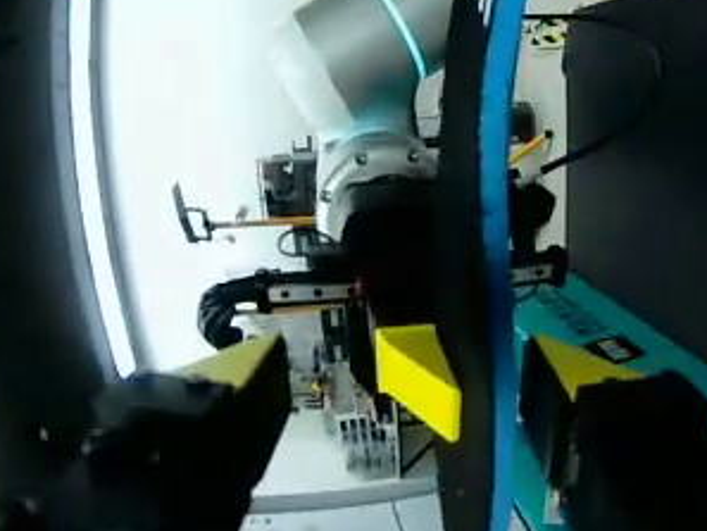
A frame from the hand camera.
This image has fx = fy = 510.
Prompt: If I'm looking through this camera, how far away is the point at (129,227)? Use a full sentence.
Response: Measured from the camera, the point at (129,227) is 3.26 m away.

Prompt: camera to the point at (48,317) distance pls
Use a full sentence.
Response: The point at (48,317) has a depth from the camera of 3.04 m.

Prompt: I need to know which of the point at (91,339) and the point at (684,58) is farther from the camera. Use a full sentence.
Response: Between the point at (91,339) and the point at (684,58), the one lying at greater depth is the point at (91,339).

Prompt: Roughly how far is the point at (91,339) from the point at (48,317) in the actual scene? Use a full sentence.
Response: Measured point to point, the point at (91,339) and the point at (48,317) are 0.34 m apart.

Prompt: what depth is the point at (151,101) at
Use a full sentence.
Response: The point at (151,101) appears at a camera distance of 2.98 m.

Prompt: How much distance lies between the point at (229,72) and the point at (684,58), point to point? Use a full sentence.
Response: The distance separating the point at (229,72) and the point at (684,58) is roughly 2.96 m.

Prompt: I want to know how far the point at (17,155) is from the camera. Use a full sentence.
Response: From where the picture was taken, the point at (17,155) is about 2.68 m away.

